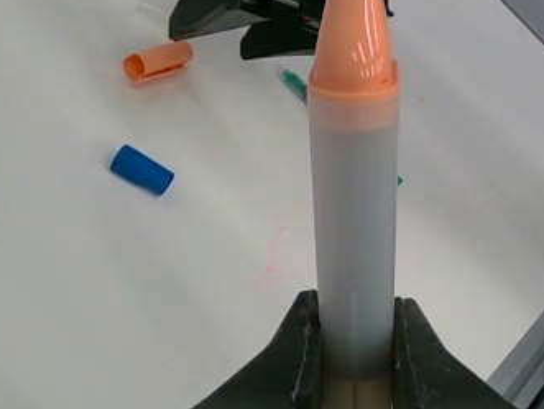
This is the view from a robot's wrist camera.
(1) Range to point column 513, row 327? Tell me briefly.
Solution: 0.416 meters or so.
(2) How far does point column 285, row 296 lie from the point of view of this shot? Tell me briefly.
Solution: 0.363 meters or so.
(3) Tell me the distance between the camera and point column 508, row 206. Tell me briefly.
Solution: Somewhere near 0.486 meters.
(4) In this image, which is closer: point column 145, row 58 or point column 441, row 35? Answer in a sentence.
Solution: Point column 145, row 58 is closer to the camera.
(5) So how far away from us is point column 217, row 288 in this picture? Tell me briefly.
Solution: Somewhere near 0.350 meters.
